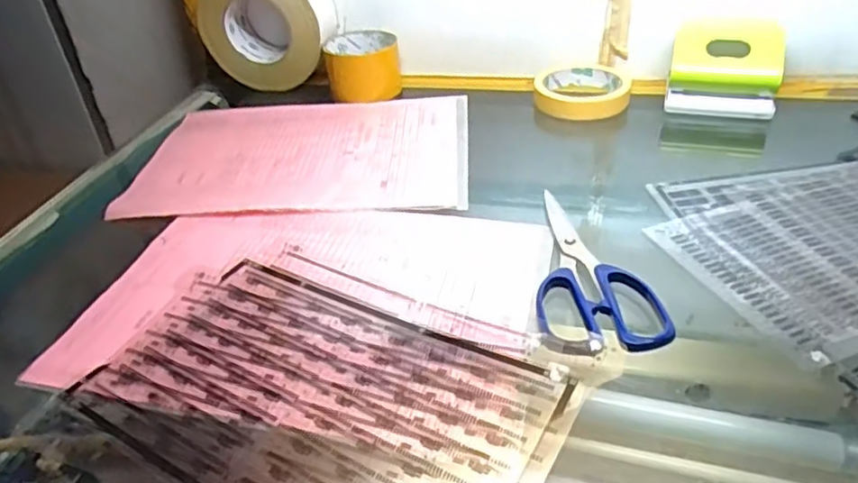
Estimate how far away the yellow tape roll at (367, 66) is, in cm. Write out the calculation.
Opposite edges: (324, 66), (400, 66)
Real size across the view ~ 8.4 cm
Size in the image = 400 - 324 = 76 px
Focal length ~ 630 px
Depth = focal length * real size / size in the image = 630 * 8.4 / 76 = 69.6 cm
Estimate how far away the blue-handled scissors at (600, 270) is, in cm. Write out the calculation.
Opposite edges: (544, 208), (676, 334)
Real size across the view ~ 12.4 cm
Size in the image = sqrt((676 - 544)**2 + (334 - 208)**2) = 182 px
Depth = focal length * real size / size in the image = 630 * 12.4 / 182 = 42.9 cm
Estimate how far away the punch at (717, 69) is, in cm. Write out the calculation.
Opposite edges: (668, 70), (784, 70)
Real size across the view ~ 11.4 cm
Size in the image = 784 - 668 = 116 px
Depth = focal length * real size / size in the image = 630 * 11.4 / 116 = 61.9 cm
